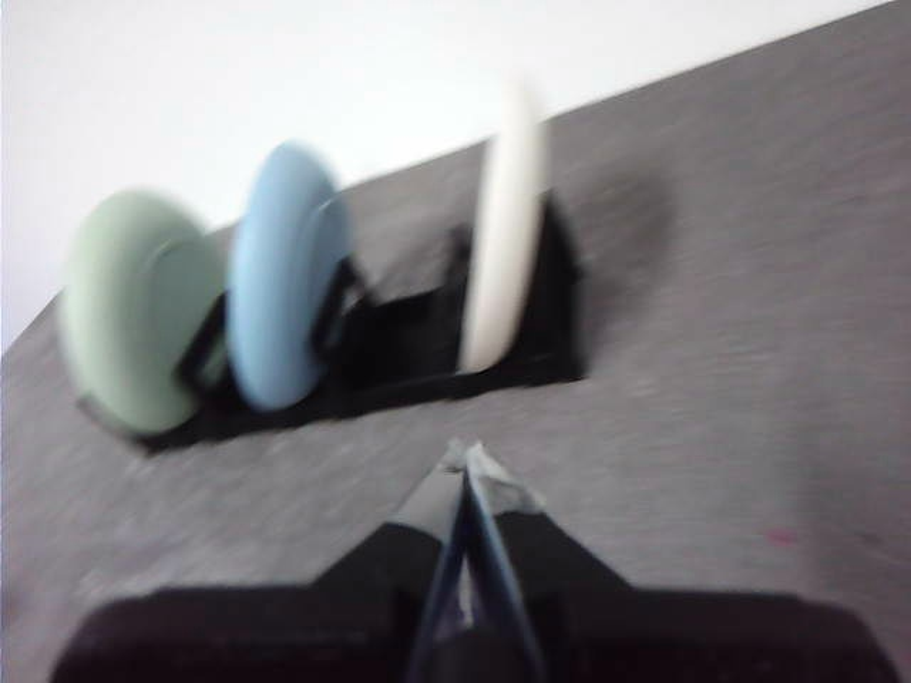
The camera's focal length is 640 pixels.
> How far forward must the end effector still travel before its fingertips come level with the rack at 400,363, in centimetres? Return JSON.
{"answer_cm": 35.0}
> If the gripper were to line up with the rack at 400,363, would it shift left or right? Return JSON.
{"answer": "left"}
